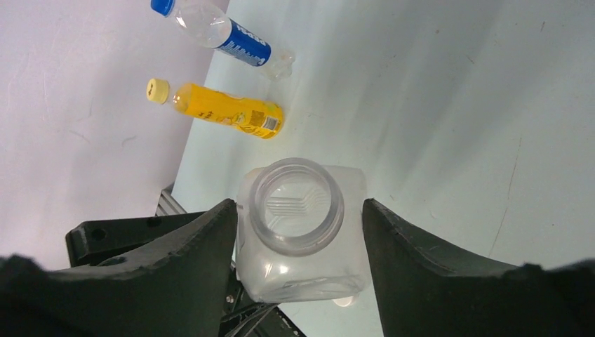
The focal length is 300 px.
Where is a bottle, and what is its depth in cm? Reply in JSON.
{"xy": [195, 14], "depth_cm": 39.4}
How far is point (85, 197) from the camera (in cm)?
68.9
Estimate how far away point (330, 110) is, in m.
0.464
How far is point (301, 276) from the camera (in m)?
0.156
